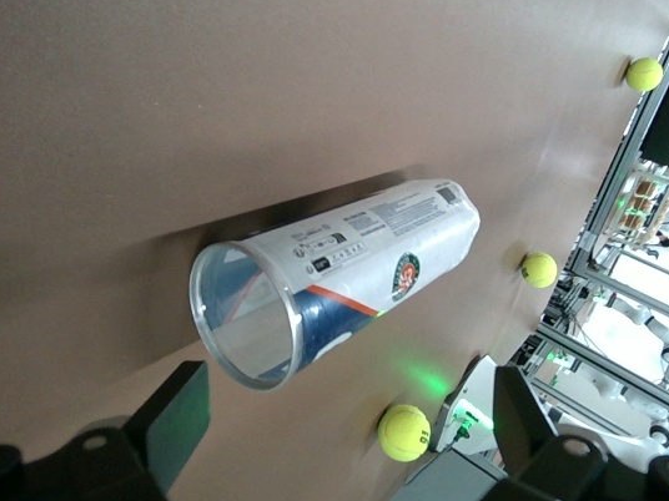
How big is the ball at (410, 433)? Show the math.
True size ≈ 6.3 cm
Edges: (378, 433), (429, 433)
Apparent size = 429 − 378 = 51 px
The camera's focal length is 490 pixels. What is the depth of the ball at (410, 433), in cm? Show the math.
Depth = focal length × true size / apparent size = 490 × 6.3 / 51 = 60.5 cm
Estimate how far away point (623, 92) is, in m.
1.08
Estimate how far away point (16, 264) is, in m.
0.17
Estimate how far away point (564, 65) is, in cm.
62.4
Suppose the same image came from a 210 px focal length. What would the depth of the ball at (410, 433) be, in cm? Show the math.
Depth = focal length × true size / apparent size = 210 × 6.3 / 51 = 25.9 cm
